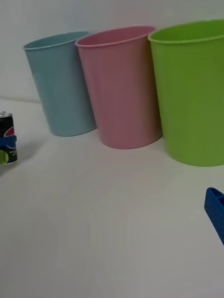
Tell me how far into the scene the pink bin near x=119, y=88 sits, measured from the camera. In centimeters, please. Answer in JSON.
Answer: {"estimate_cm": 50.3}
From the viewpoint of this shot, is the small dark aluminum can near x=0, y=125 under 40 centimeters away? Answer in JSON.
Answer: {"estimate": false}
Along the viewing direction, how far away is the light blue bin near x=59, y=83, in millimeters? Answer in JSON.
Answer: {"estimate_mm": 603}
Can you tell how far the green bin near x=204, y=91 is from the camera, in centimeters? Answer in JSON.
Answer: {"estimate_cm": 40.7}
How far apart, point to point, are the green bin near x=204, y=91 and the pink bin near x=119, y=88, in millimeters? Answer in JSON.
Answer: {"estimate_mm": 154}
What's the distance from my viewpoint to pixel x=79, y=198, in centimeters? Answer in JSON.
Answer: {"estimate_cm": 47.3}
